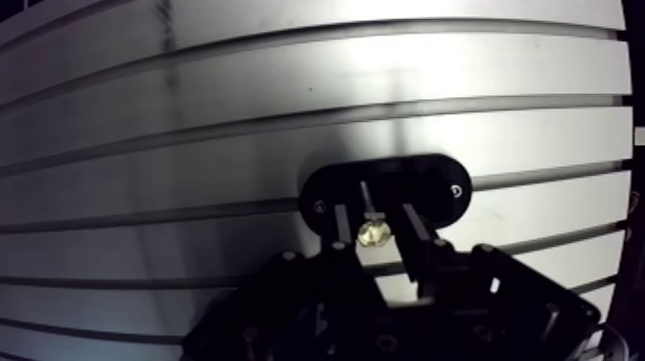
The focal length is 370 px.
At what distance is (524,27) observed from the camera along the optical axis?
0.197m

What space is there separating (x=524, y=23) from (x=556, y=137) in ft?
0.261

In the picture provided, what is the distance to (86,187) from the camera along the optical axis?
0.749ft

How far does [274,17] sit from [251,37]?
0.019 meters

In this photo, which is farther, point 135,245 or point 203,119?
point 135,245

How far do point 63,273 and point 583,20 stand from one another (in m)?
0.439

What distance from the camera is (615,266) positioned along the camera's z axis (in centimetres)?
22.4

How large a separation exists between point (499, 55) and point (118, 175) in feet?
0.852

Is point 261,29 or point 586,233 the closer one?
point 261,29

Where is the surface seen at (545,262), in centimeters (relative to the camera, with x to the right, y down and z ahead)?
(17.5, 5.8, 22.7)

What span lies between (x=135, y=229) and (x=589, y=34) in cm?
35.6

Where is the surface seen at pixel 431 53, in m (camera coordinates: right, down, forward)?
(0.073, -0.078, 0.200)

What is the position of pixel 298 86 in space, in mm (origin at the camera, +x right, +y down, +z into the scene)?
(-6, -56, 208)

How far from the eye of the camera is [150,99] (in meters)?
0.213

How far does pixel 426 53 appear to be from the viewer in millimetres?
200

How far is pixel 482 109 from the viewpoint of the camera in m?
0.211

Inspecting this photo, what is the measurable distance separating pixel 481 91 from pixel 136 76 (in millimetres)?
216

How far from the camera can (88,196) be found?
0.229 metres

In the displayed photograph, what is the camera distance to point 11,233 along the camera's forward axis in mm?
244

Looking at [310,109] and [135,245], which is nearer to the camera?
[310,109]

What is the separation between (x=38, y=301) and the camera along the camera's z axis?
0.839 feet
